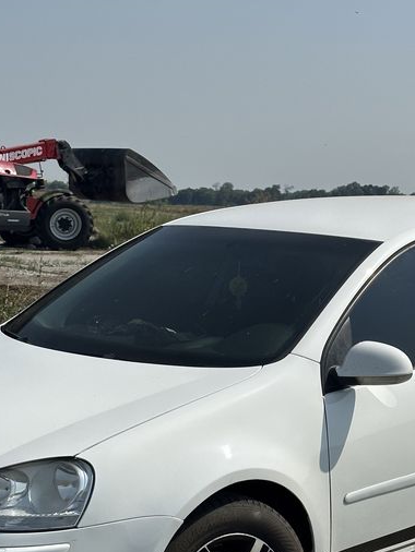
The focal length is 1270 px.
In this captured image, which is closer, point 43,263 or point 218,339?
point 218,339

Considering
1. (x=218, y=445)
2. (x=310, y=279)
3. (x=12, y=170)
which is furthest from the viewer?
(x=12, y=170)

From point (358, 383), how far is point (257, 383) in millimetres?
354

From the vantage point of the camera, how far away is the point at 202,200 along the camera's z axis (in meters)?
75.5

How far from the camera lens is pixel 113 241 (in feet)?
83.1

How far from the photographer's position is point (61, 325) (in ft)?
16.3

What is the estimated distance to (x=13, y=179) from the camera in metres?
23.6

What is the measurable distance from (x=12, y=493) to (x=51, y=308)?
1.57 m

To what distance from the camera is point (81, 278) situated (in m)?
5.38

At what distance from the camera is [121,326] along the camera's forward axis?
475 centimetres

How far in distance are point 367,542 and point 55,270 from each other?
15.2 meters

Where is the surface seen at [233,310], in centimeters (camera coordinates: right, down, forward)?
(9, 13, 461)

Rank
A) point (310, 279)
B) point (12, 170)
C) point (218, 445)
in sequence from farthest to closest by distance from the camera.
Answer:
1. point (12, 170)
2. point (310, 279)
3. point (218, 445)

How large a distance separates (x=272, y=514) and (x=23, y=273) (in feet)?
47.6

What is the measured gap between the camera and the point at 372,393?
4.29m

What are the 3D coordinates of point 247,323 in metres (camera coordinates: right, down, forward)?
(0.14, 0.17, 4.52)

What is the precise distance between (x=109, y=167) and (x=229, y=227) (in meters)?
19.4

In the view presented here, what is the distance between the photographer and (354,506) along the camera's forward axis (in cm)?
422

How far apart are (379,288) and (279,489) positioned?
919 millimetres

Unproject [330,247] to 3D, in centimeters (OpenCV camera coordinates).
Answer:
(46, -11, 475)

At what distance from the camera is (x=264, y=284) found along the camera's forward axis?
4.69 metres

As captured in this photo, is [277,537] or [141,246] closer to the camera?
[277,537]

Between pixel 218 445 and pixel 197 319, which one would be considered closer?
pixel 218 445
